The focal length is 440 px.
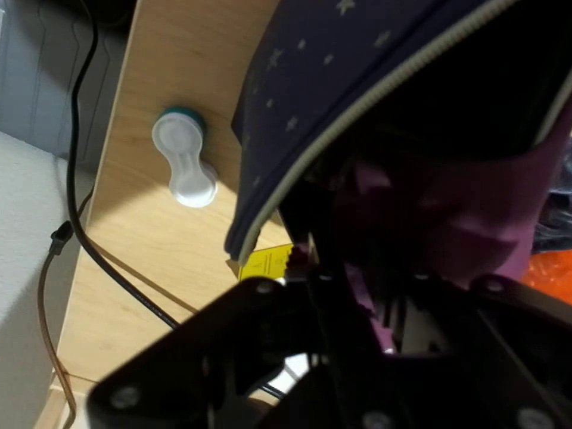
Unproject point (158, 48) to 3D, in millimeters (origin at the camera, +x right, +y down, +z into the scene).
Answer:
(-68, -89, 232)

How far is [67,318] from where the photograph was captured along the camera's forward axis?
0.40 meters

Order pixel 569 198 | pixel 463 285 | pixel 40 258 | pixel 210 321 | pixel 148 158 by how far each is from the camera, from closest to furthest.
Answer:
pixel 210 321, pixel 463 285, pixel 569 198, pixel 148 158, pixel 40 258

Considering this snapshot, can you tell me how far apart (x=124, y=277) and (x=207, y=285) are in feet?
0.22

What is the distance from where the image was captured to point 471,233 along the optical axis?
0.14 metres

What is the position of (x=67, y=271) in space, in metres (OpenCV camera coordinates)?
(-0.428, 0.112, 0.844)

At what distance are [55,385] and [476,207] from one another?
484 millimetres

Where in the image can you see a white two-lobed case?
[185,161]

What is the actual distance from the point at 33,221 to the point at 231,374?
0.91 m

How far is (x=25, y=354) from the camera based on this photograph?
2.322ft

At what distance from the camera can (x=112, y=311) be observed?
0.39 m

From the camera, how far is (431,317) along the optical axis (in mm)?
107

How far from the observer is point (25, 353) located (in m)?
0.71

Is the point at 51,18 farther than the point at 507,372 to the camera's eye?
Yes

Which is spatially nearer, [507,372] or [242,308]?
[507,372]

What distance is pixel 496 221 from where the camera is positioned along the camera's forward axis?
5.41 inches

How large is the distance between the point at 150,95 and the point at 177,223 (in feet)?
0.33

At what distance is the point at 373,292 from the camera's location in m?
0.15
